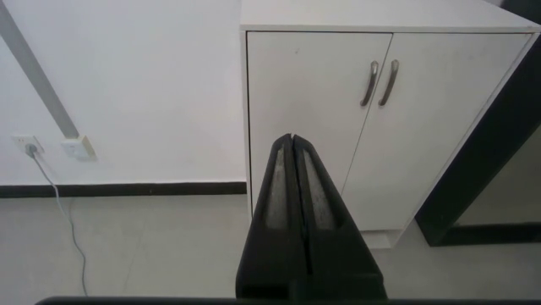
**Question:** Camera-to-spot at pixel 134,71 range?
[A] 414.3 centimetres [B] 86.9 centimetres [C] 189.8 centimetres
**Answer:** B

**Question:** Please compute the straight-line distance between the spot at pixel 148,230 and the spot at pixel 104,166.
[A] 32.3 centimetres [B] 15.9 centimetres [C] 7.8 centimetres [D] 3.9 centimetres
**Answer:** A

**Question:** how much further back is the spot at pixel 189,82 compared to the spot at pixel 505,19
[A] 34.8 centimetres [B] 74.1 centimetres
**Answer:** A

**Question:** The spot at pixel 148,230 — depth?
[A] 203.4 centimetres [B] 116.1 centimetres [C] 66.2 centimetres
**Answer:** B

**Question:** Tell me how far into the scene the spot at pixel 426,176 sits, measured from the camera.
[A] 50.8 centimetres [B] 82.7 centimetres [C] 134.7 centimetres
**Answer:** B

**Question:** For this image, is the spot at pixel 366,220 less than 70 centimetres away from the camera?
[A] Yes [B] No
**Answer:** B

